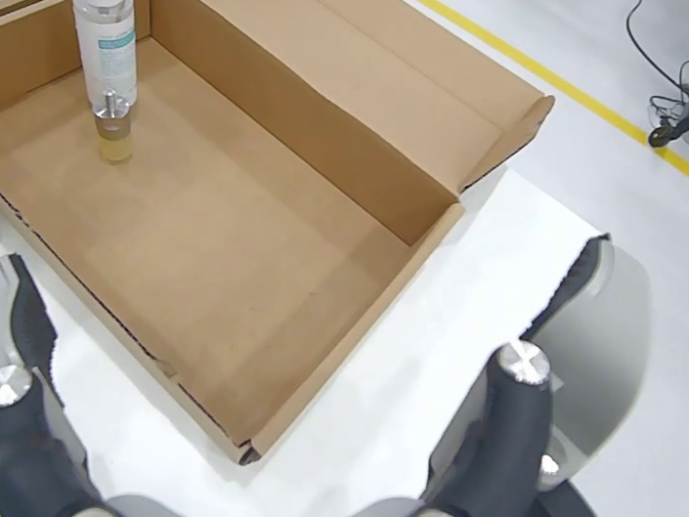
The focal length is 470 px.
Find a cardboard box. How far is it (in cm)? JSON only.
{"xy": [313, 130], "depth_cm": 38.3}
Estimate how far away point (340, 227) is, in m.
0.375
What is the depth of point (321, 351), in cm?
31.4
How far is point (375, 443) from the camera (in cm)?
29.5
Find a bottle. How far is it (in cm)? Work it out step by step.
Pixel: (104, 8)
Endpoints: (76, 23), (133, 16)
Apparent size = sqrt((133 - 76)^2 + (23 - 16)^2) = 57 px
Actual size: about 3.9 cm
Distance from the camera = focal length * actual size / apparent size = 470 * 3.9 / 57 = 32.2 cm
